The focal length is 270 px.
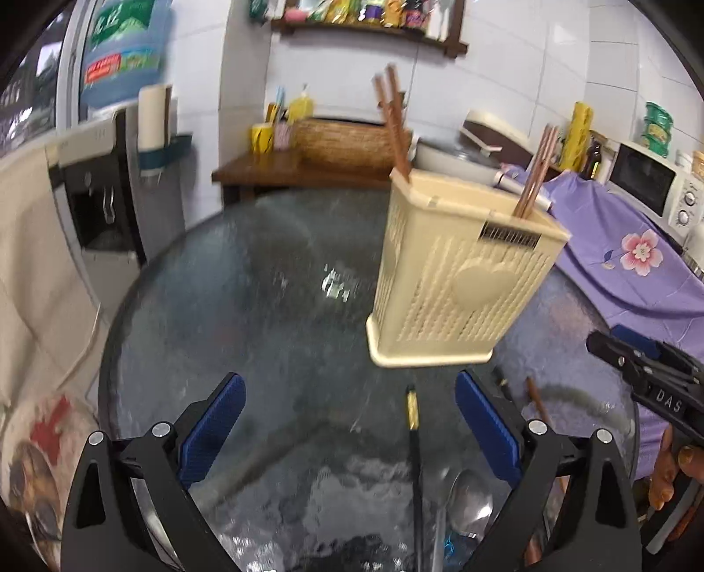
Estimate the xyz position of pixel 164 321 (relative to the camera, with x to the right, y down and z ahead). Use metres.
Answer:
(-0.203, 0.027, 0.241)

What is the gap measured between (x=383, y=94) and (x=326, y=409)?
0.796ft

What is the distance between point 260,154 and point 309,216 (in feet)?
1.895

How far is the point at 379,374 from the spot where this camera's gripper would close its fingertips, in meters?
0.112

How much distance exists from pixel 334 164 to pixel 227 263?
0.507m

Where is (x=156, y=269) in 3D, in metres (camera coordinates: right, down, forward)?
(-0.269, -0.037, 0.302)

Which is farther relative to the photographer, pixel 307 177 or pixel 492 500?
pixel 307 177

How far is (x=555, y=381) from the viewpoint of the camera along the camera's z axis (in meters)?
0.240

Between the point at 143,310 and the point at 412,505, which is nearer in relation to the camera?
the point at 412,505

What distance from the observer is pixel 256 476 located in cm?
15.1

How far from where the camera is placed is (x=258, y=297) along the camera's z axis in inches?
11.42

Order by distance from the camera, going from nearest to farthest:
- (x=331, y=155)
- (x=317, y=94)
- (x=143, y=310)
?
(x=143, y=310)
(x=331, y=155)
(x=317, y=94)

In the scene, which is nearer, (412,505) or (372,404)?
(412,505)

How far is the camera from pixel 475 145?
0.736 meters

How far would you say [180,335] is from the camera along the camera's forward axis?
23.2cm

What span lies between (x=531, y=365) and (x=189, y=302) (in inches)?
15.81

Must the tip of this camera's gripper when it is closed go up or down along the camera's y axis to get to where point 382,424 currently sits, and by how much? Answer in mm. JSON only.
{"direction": "down", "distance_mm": 67}

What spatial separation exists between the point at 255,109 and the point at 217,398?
1094 mm

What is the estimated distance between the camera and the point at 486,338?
0.232 m

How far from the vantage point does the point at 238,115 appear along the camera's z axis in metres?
0.701

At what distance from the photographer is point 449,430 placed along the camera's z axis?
0.643 ft

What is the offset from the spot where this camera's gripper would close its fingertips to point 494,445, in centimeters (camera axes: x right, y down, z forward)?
(4.6, 1.3, -6.2)

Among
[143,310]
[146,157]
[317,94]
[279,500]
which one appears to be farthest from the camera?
[317,94]

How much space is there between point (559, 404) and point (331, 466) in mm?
250

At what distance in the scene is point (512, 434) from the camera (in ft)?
0.203

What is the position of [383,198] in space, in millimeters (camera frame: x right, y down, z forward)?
(74, -223, 586)

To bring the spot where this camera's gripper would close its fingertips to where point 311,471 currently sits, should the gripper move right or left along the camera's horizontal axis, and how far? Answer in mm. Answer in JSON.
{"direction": "left", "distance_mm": 28}
